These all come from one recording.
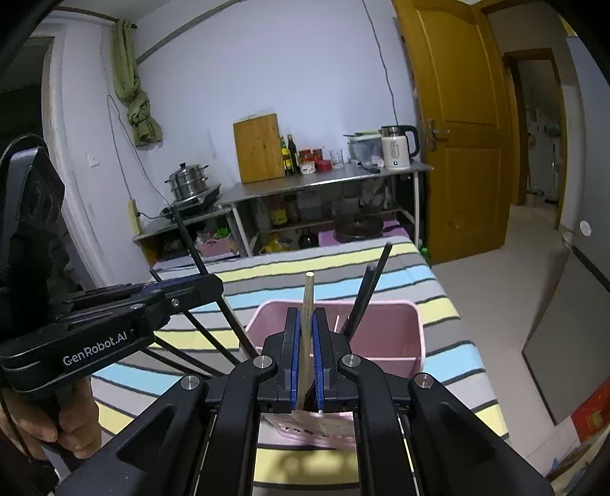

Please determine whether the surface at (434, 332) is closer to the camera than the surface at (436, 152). yes
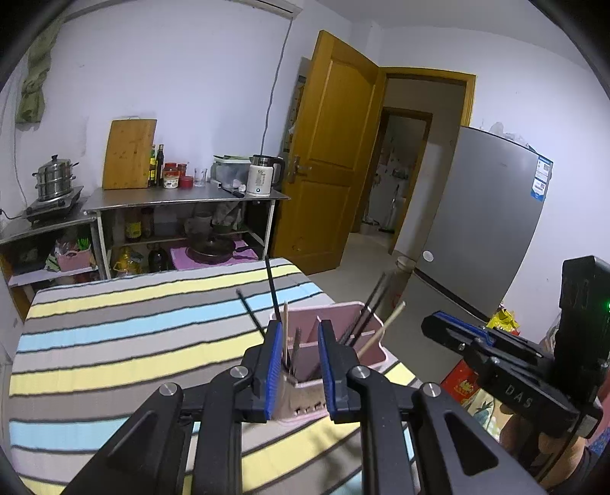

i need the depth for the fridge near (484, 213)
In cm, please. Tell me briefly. It's roughly 77 cm from the lens.
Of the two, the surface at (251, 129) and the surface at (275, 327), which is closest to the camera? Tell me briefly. It's the surface at (275, 327).
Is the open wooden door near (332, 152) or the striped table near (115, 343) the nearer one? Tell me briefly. The striped table.
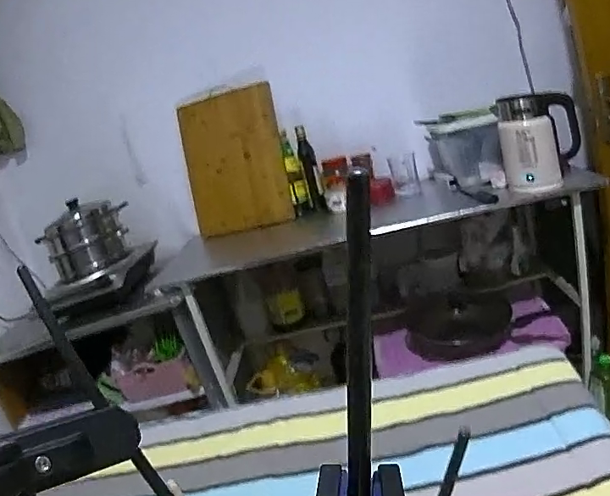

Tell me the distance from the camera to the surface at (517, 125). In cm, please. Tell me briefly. About 115 cm from the camera.
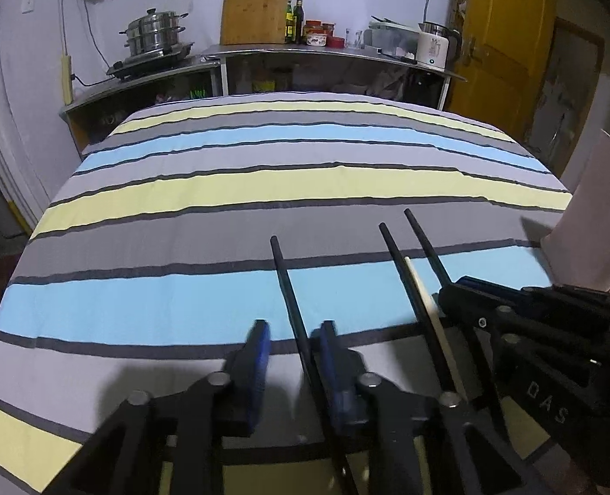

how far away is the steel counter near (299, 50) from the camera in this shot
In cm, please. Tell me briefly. 83 cm, roughly.
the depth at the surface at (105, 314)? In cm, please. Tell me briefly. The surface at (105, 314) sits about 12 cm away.
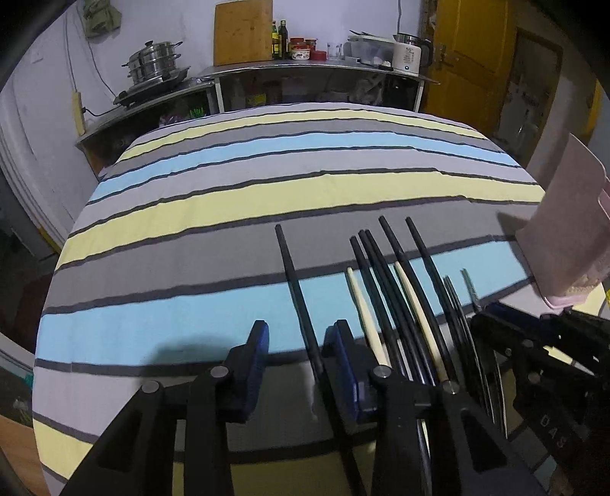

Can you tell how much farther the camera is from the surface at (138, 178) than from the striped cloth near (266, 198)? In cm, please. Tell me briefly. By about 3 cm.
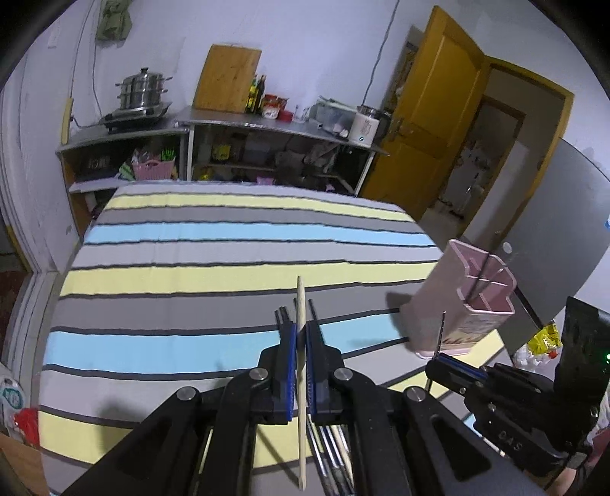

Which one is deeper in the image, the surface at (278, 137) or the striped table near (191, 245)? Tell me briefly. I'd go with the surface at (278, 137).
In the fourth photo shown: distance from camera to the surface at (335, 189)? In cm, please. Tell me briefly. Depth: 20 cm.
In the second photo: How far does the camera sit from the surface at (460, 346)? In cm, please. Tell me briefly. Around 13 cm.
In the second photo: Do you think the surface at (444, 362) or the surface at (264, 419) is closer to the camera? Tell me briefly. The surface at (264, 419) is nearer the lens.
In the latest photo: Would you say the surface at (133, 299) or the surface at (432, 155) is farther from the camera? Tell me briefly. That would be the surface at (432, 155).
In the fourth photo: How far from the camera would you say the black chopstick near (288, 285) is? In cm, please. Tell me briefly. Roughly 14 cm from the viewpoint.
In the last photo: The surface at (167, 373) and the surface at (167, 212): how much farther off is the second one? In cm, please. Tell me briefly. That's about 17 cm.
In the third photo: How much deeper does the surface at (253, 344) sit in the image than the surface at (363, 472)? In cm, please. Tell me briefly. 154 cm.
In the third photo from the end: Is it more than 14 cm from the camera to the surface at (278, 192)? yes
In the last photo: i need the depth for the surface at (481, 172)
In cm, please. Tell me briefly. That's 286 cm.
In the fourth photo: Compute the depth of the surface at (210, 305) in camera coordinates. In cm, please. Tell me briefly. About 13 cm.
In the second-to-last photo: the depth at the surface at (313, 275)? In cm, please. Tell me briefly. Approximately 15 cm.
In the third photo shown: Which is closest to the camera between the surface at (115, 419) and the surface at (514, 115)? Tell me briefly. The closer one is the surface at (115, 419).
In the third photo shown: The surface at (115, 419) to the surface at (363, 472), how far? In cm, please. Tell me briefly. About 9 cm, straight-line.
